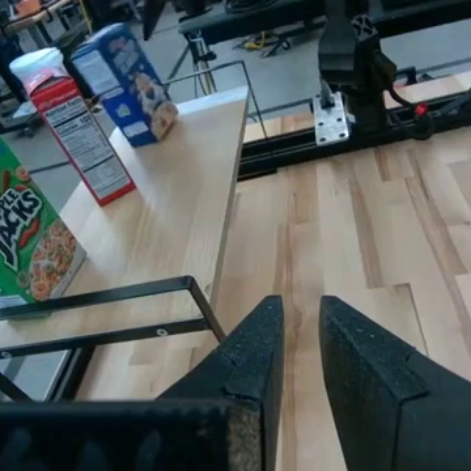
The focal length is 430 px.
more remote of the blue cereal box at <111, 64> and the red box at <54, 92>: the blue cereal box
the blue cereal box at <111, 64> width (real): 6.9 cm
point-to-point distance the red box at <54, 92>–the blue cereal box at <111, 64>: 10.4 cm
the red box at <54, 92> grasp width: 3.8 cm
